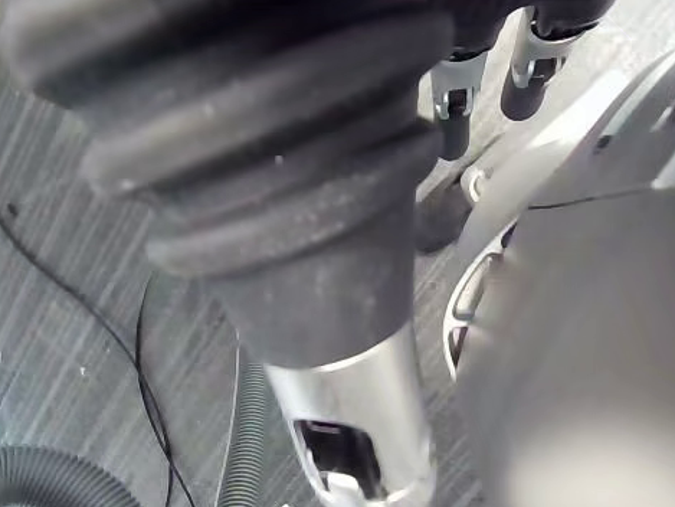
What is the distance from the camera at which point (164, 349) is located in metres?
0.679

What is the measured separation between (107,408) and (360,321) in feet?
2.632

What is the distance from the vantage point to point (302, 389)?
0.211 feet

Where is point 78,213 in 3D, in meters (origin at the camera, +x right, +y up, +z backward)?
(-0.422, 0.065, -0.698)

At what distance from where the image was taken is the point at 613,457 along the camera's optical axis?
0.266 feet

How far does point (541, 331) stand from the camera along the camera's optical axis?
0.110 m

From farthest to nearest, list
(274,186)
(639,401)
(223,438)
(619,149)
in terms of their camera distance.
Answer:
(223,438)
(619,149)
(639,401)
(274,186)

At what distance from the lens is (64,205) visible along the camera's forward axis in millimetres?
704

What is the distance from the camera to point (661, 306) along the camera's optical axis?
3.45 inches

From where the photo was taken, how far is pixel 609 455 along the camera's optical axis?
82 mm

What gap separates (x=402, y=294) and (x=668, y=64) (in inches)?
4.79

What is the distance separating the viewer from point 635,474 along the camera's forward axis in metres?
0.077

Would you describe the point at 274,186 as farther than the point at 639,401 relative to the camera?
No

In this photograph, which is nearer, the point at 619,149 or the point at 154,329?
the point at 619,149

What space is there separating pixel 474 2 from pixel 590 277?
0.066 metres

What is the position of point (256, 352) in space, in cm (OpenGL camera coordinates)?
(-1.2, -1.5, -6.5)

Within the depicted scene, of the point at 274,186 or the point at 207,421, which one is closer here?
the point at 274,186

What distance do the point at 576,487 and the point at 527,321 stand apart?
1.67 inches

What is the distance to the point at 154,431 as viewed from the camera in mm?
696

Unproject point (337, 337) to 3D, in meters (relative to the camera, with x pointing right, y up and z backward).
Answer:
(0.000, -0.012, -0.060)

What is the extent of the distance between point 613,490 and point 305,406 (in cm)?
5.9

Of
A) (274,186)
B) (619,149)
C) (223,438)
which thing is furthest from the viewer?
(223,438)

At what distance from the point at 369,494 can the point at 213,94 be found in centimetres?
6.5
